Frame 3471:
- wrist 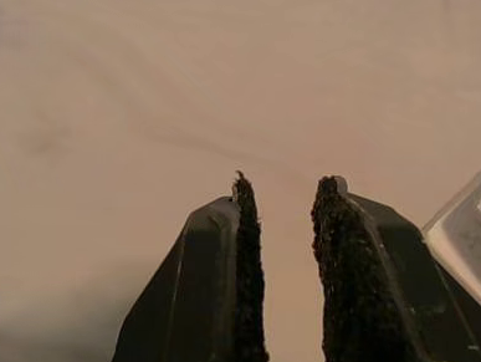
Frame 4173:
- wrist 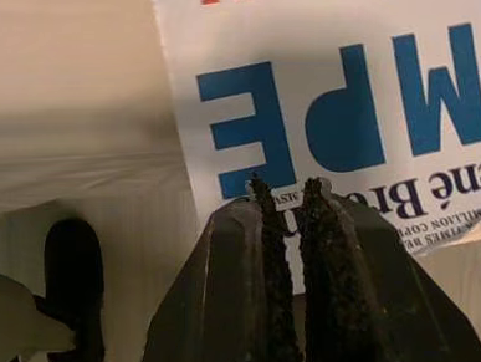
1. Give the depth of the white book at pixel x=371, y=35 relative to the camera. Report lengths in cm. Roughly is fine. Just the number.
16
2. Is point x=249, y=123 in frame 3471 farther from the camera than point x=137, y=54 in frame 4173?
Yes
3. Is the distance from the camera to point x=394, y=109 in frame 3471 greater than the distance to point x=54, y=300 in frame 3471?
Yes
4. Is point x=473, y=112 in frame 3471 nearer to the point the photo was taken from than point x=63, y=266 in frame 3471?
No
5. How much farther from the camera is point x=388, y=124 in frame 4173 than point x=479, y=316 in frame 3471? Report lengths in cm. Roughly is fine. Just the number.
10
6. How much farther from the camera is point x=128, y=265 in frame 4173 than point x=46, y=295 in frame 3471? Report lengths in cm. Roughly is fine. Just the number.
36
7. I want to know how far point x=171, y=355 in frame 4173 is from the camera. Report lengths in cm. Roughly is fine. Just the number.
6
